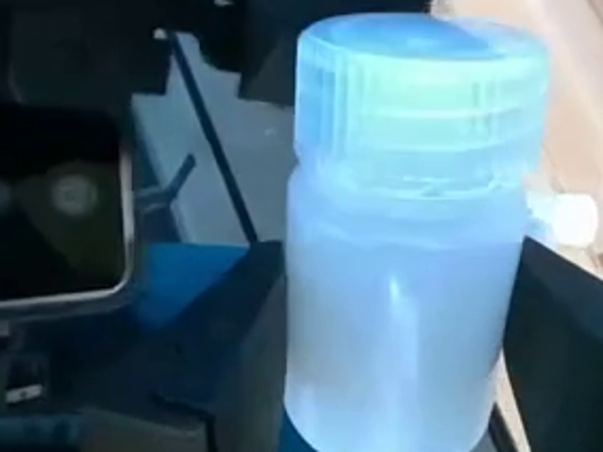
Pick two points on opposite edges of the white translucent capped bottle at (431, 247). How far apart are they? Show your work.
Actual size ≈ 3.2 cm
Endpoints: (288, 238), (519, 253)
Size in the image = sqrt((519 - 288)^2 + (253 - 238)^2) = 231 px
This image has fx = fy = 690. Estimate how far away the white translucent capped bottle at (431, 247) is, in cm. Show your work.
Depth = focal length * actual size / size in the image = 690 * 3.2 / 231 = 9.6 cm
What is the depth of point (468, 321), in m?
0.094
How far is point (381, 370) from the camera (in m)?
0.097
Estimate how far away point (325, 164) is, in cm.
8.9
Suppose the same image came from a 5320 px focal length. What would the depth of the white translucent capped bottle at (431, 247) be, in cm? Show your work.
Depth = focal length * actual size / size in the image = 5320 * 3.2 / 231 = 73.7 cm
